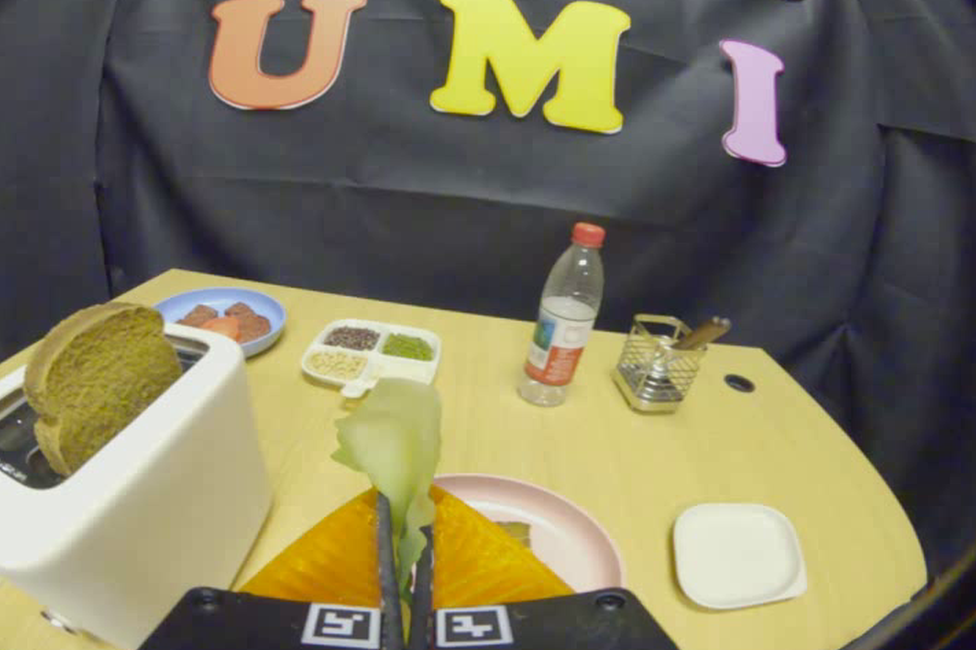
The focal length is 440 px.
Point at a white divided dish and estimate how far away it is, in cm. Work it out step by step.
Location: (371, 353)
Opposite edges: (302, 358), (439, 358)
Size in pixels = 439 - 302 = 137 px
Actual size: about 16.8 cm
Depth = focal length * actual size / size in pixels = 440 * 16.8 / 137 = 54.0 cm
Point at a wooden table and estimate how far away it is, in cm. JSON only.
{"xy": [632, 451], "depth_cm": 41.5}
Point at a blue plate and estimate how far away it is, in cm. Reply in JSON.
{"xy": [227, 317], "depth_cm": 54.0}
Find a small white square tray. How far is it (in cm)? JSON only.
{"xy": [739, 554], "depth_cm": 23.9}
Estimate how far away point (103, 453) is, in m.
0.13
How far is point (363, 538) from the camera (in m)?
0.10
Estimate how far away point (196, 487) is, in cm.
17.8
